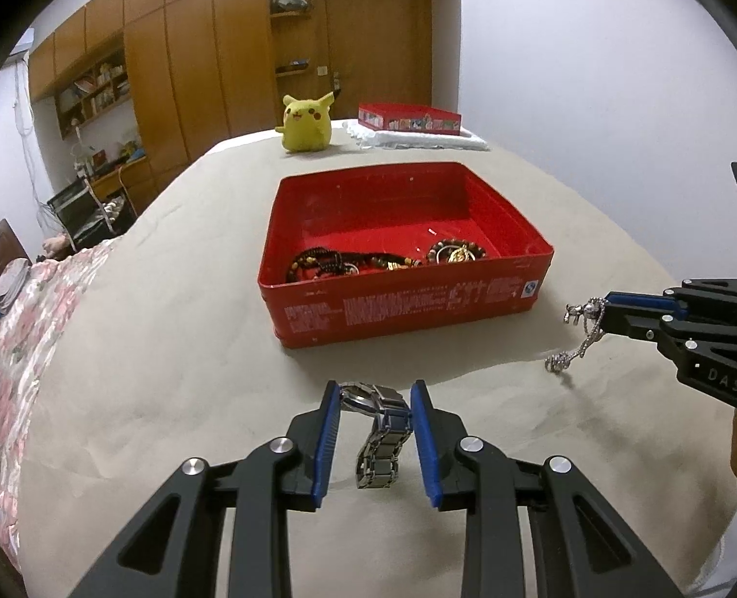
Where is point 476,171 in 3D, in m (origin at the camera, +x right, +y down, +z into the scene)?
(0.221, -0.267, 0.549)

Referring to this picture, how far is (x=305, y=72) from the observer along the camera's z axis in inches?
68.17

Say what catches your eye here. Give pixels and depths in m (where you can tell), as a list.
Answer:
- red tin box [405, 312]: 0.231 m
- silver chain [586, 343]
- floral bedspread [16, 350]
- yellow plush toy [308, 122]: 0.608 m
- silver metal watch [380, 433]: 0.108 m

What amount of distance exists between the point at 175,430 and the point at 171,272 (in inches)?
9.12

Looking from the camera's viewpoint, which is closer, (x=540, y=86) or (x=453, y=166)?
(x=453, y=166)

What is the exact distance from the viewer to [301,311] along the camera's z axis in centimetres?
21.5

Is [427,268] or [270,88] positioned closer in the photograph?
[427,268]

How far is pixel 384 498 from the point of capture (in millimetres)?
150

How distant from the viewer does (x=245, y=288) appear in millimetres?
299

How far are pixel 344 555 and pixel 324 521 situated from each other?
0.03 m

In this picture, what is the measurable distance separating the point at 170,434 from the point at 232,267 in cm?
20.7

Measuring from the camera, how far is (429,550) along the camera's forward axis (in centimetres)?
12.3

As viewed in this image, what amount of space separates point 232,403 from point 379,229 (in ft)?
0.88

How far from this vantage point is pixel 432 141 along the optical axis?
67.0 centimetres

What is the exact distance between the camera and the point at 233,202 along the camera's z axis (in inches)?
18.58

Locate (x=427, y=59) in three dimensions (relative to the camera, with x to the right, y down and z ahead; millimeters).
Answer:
(511, -2177, 2005)

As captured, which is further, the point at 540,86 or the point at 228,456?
the point at 540,86

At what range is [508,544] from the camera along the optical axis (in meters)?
0.04
